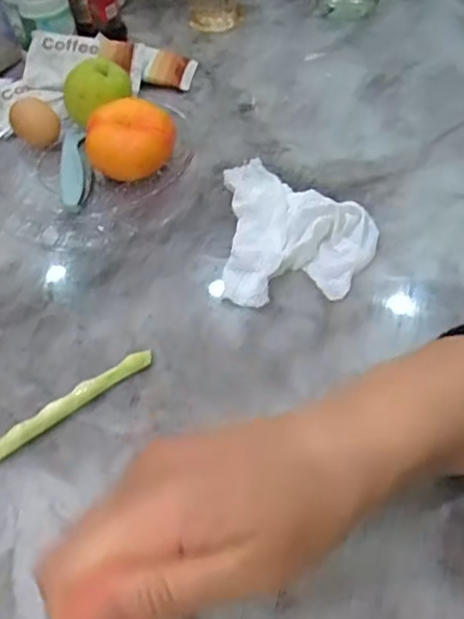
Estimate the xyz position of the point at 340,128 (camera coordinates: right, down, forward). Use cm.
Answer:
(10.6, -17.7, 58.5)

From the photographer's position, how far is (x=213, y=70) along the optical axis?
0.661 metres

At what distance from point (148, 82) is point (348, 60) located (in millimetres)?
223

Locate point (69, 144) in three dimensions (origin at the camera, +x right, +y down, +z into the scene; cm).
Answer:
(-15.1, -15.4, 56.6)

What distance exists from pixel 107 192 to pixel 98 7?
251mm

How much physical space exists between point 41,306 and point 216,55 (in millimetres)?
382

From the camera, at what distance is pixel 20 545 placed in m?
0.347

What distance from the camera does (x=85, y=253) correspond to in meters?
0.488

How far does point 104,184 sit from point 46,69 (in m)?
0.170

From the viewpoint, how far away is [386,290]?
1.432 feet

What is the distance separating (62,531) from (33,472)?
4.3cm

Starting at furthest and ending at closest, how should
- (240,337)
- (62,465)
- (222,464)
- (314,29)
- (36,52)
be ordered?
(314,29)
(36,52)
(240,337)
(62,465)
(222,464)

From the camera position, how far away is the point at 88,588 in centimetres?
20.0

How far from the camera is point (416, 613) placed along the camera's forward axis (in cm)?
30.6

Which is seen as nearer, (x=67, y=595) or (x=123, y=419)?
(x=67, y=595)

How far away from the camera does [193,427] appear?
383mm

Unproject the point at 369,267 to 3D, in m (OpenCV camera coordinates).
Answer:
(0.103, -0.032, 0.453)

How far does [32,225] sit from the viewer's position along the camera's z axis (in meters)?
0.508

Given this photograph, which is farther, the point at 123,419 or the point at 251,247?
the point at 251,247

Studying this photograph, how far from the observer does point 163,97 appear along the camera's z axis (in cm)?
61.6

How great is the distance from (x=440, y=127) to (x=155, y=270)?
315 millimetres

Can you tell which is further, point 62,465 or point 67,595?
point 62,465

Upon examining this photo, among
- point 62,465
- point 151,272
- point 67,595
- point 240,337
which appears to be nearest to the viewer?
point 67,595
